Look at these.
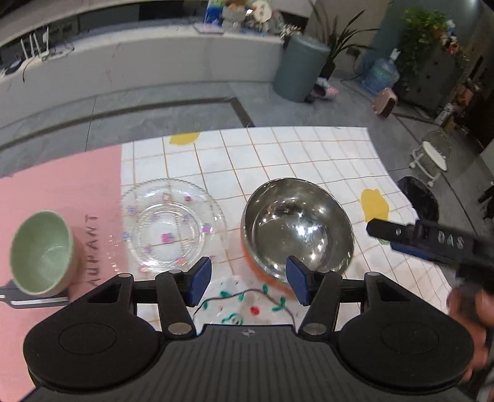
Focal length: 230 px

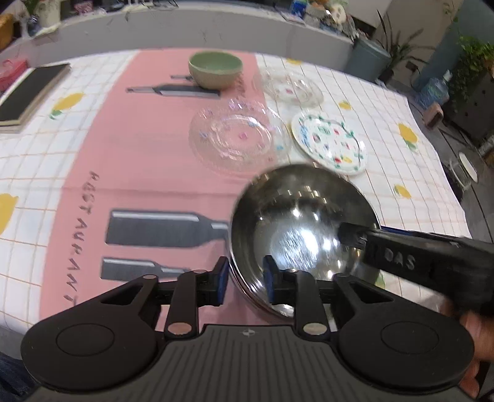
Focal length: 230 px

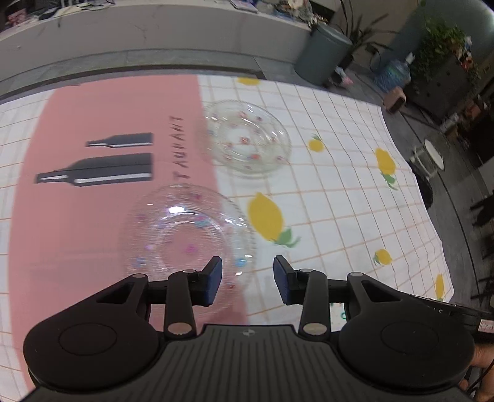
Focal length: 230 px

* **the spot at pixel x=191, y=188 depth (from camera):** 27.9 cm
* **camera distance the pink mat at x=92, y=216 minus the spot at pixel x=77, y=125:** -3.9 cm
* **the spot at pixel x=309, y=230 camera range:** 31.0 cm
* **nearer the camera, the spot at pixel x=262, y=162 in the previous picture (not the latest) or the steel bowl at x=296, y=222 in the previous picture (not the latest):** the steel bowl at x=296, y=222 in the previous picture (not the latest)
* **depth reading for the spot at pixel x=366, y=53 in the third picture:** 160.0 cm
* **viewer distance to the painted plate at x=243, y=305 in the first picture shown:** 24.4 cm
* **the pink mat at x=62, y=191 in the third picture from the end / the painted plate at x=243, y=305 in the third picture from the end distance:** 30.3 cm
